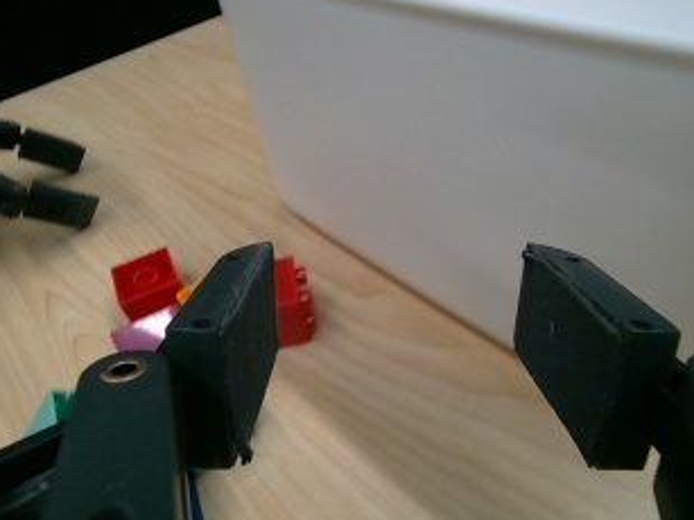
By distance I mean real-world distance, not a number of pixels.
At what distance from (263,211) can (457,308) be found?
15.4 centimetres

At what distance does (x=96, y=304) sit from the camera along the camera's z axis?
28.0cm

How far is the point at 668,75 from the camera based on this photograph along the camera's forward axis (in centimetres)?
10.7

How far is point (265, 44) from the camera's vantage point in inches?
8.46

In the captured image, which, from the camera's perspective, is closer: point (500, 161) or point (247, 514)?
point (500, 161)

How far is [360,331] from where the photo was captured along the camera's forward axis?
245 millimetres

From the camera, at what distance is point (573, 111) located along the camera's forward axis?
0.417 feet

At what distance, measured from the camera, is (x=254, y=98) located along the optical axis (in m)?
0.255

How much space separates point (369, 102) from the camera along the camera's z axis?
0.185 m

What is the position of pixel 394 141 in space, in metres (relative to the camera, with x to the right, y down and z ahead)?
(0.018, -0.045, 0.188)

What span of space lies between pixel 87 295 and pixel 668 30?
0.295 meters

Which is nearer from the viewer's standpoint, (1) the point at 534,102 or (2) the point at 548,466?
(1) the point at 534,102

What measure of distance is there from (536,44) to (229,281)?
97mm

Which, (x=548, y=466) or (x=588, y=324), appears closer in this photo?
(x=588, y=324)

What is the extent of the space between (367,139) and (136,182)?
23.6cm

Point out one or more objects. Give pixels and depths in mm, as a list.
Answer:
- red bricks (148,279): 264 mm

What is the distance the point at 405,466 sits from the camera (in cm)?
19.3

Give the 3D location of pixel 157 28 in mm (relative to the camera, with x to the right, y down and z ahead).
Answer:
(-340, -416, 886)
